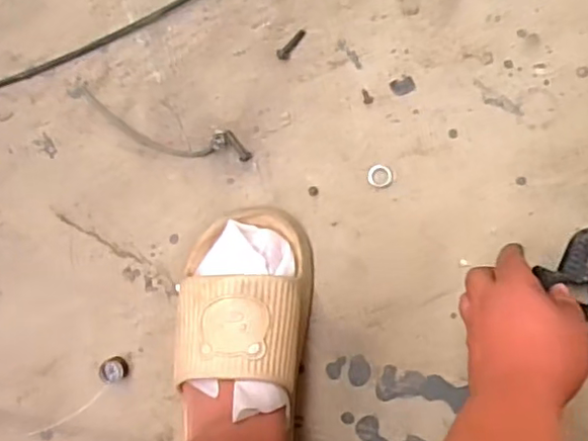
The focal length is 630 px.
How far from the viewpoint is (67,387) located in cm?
61.2

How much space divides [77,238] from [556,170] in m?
0.46

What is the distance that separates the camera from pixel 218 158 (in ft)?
1.96

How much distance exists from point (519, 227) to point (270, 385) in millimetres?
268

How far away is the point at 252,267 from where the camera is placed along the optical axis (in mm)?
547

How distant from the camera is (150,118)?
0.60 metres

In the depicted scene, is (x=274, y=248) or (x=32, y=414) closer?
(x=274, y=248)

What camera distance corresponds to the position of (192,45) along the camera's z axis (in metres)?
0.60

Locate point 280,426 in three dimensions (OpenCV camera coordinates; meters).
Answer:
(-0.011, 0.172, 0.519)

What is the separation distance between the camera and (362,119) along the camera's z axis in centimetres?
58.6

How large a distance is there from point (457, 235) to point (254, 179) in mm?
197

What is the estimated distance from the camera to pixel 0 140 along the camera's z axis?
24.26 inches

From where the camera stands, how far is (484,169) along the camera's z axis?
58.0 cm

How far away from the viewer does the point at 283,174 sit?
59.5 cm

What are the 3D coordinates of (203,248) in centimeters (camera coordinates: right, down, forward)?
(-8.3, 2.6, 57.6)

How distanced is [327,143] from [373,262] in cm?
12.0

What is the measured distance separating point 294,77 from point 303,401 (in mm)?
308

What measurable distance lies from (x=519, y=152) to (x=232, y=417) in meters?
0.35

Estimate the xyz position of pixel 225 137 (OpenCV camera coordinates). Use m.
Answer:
(-0.065, -0.079, 0.591)
